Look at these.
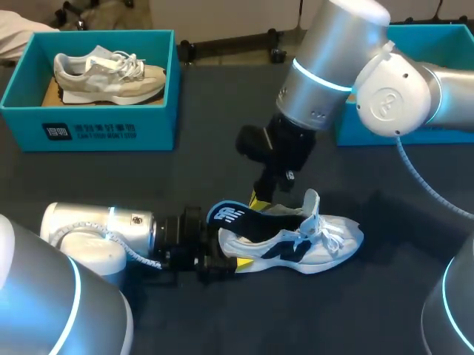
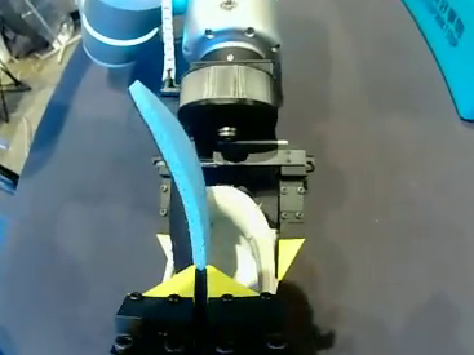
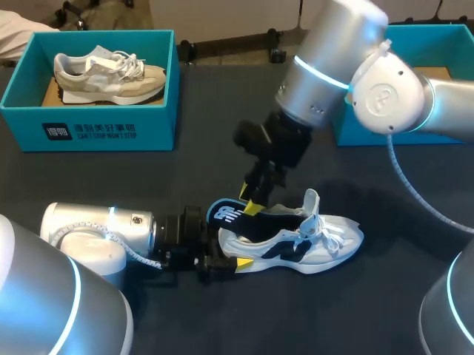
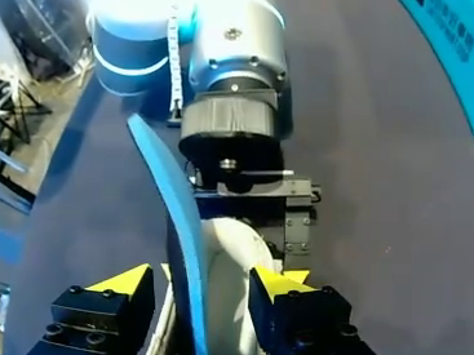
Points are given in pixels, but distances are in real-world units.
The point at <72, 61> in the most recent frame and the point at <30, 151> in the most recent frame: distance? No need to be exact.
Approximately 88 cm.
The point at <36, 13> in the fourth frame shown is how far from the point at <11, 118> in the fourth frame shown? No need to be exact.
Around 102 cm.
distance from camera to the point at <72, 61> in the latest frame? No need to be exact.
The point at <72, 61> in the latest frame sits about 189 cm away.
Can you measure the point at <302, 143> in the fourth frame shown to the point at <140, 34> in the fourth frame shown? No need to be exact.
Close to 21 cm.
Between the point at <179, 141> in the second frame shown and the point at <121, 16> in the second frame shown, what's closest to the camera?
The point at <179, 141> in the second frame shown is the nearer one.
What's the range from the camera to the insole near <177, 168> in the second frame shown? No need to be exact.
10 cm from the camera.
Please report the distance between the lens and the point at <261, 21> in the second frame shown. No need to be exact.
Around 21 cm.
